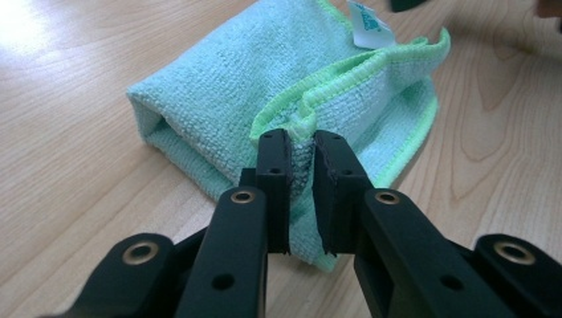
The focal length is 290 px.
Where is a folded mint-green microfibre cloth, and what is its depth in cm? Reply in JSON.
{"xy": [279, 86], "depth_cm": 12.9}
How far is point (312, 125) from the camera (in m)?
0.105
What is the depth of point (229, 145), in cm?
10.6
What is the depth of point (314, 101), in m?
0.109
